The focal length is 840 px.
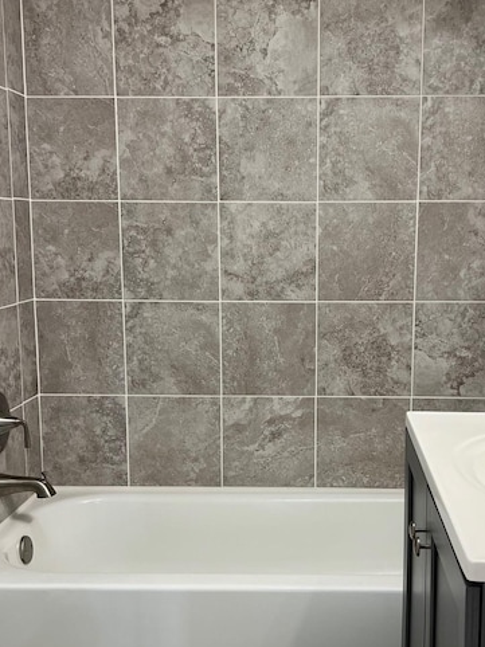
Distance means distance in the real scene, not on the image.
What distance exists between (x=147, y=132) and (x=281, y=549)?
1.48 metres

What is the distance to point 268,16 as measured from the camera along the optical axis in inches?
110

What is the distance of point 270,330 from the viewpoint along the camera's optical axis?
290 centimetres

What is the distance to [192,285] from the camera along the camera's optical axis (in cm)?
291

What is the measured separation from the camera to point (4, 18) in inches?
108

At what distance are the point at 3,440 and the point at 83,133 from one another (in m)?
1.05

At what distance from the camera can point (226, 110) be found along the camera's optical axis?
2842 mm

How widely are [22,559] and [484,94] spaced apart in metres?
2.08

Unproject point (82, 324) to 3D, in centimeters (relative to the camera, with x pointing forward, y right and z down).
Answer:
(297, -55, 1)

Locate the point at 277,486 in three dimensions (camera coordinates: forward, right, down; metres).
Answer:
(2.97, 0.12, 0.58)

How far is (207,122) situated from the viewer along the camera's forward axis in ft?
9.36

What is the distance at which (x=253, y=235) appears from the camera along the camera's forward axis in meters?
2.87

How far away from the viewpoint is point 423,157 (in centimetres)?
279

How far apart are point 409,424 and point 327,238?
1261 mm

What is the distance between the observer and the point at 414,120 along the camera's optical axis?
9.13 feet

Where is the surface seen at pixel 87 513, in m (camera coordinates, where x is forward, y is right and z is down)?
(2.90, -0.53, 0.65)

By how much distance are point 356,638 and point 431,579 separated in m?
0.92

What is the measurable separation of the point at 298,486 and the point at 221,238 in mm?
911
